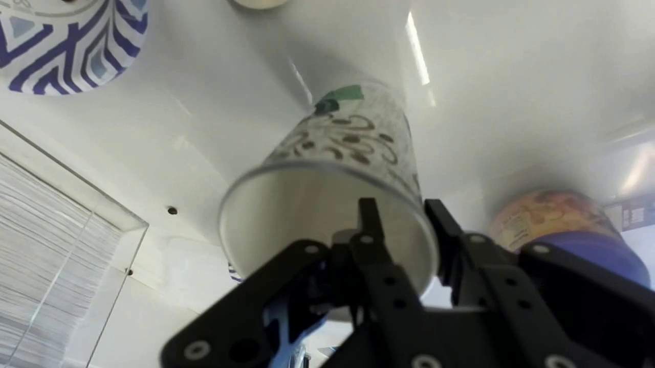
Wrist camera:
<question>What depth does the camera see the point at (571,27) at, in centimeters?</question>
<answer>Approx. 19.1 cm.</answer>
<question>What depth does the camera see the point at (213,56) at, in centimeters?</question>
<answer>Approx. 21.5 cm.</answer>
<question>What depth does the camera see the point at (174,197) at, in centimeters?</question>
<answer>Approx. 32.2 cm.</answer>
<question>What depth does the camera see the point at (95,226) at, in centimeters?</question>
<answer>Approx. 33.5 cm.</answer>
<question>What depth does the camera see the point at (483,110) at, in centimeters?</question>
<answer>Approx. 23.3 cm.</answer>
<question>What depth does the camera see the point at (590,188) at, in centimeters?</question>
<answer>Approx. 28.2 cm.</answer>
